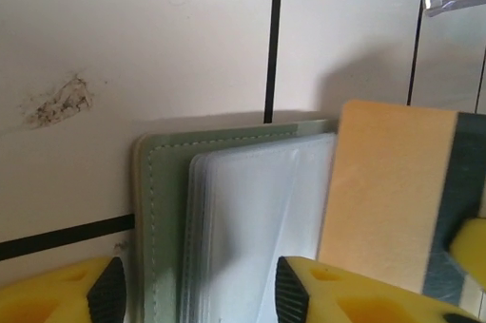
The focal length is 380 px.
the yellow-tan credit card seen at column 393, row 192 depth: 0.124 metres.
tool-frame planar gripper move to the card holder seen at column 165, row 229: Left 0.008 metres, up 0.008 metres.
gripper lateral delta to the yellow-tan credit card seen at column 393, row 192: Right 0.065 metres.
